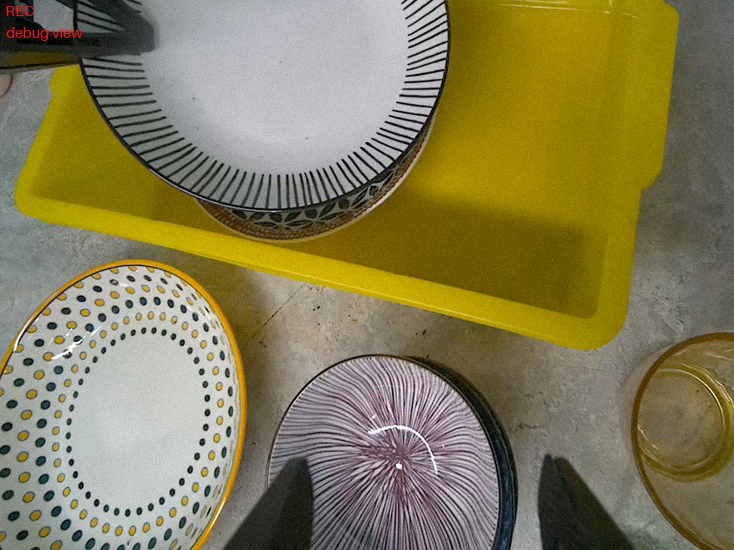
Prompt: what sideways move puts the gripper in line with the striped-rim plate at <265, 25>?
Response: Left: 9.5 centimetres

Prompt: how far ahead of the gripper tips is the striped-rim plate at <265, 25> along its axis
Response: About 24.9 centimetres

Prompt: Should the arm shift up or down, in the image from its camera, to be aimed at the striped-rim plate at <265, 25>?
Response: Up

